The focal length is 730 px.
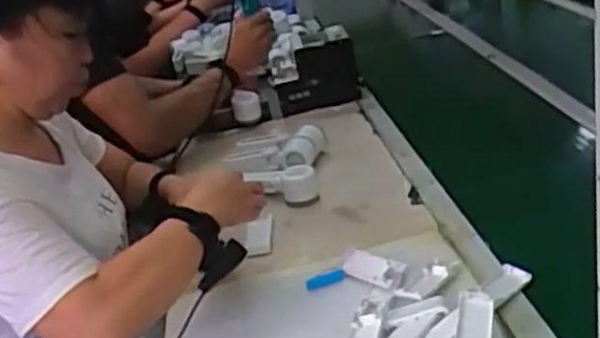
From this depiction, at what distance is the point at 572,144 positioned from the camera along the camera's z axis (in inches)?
63.11

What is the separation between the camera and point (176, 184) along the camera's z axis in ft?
3.675

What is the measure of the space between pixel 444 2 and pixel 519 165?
0.800 meters

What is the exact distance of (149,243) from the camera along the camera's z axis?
81.6 centimetres

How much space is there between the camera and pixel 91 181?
1.036 metres

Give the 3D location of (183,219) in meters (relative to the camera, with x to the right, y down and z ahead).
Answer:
(-0.135, 0.059, 0.855)

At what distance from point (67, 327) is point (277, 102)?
89.0cm

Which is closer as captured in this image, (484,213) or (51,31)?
(51,31)

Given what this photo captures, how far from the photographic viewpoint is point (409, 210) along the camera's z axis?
1.101 meters

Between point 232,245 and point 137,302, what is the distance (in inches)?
5.59

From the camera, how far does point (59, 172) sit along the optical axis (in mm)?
1009

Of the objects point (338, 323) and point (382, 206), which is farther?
point (382, 206)

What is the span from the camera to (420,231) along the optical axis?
1.033 metres

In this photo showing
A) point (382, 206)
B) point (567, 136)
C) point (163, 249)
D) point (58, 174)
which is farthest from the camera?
point (567, 136)

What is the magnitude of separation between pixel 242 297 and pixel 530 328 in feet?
1.251

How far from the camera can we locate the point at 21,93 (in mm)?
937

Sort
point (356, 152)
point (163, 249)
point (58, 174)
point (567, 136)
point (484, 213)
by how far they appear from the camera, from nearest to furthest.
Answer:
point (163, 249), point (58, 174), point (356, 152), point (567, 136), point (484, 213)

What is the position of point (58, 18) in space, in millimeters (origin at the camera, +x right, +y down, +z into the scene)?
(-283, -177, 871)

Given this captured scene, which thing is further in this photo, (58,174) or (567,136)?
(567,136)

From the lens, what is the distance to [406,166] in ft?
4.137

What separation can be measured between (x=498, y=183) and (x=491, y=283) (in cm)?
96.6

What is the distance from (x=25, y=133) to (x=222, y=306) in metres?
0.344

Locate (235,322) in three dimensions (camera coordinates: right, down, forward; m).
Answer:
(-0.083, 0.199, 0.942)
